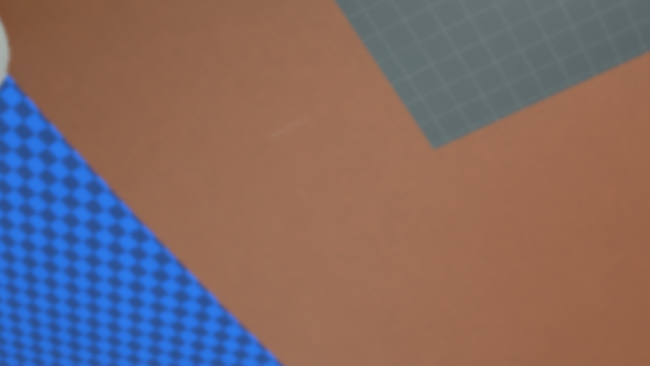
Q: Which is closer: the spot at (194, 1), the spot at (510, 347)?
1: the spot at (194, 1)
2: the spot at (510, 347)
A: 1
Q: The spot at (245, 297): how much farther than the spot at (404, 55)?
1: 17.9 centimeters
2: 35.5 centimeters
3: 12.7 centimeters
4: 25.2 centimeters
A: 3
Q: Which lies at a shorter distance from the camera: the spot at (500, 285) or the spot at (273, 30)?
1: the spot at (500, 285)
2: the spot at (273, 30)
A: 2
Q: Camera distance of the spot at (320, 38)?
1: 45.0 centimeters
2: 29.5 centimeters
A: 1
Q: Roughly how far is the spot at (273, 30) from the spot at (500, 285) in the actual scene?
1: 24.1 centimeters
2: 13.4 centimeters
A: 1
